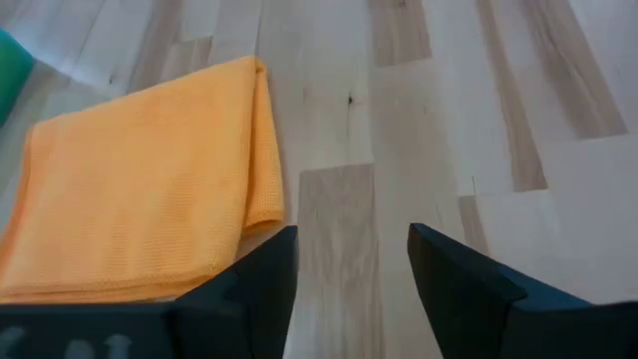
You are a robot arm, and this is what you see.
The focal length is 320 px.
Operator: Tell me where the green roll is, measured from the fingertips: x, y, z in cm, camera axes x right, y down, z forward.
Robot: (-32.6, -14.7, 22.2)
